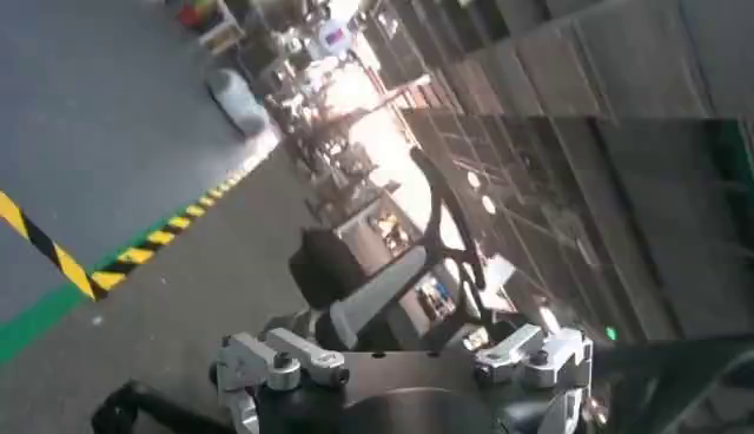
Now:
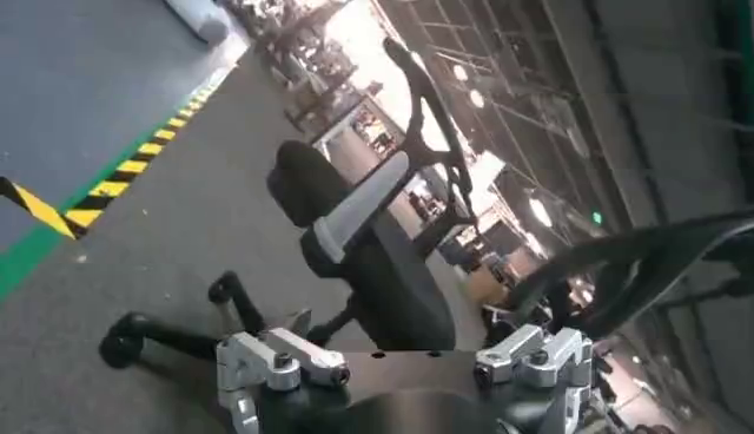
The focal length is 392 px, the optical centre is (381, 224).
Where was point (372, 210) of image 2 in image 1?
[388, 300]
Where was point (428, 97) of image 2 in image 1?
[447, 199]
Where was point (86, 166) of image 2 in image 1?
[119, 233]
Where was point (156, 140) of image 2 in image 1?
[185, 216]
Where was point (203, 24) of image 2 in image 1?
[243, 117]
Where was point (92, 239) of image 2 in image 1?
[110, 303]
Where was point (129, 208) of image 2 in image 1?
[150, 276]
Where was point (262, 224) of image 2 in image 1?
[270, 306]
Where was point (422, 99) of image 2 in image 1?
[441, 201]
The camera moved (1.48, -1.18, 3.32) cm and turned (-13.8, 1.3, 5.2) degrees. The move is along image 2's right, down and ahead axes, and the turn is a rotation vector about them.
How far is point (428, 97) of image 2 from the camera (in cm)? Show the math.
In image 1: (447, 199)
Lens distortion: small
Corrected for the turn = (447, 199) rotated by (13.8, -1.3, -5.2) degrees = (434, 95)
Disparity in x = 434 - 428 = 6 px, too small to triangulate
Estimated depth ~ 64.4 cm
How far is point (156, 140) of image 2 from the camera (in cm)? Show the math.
In image 1: (185, 216)
Lens distortion: small
Corrected for the turn = (185, 216) rotated by (13.8, -1.3, -5.2) degrees = (163, 138)
Disparity in x = 163 - 156 = 7 px, too small to triangulate
Estimated depth ~ 147.2 cm
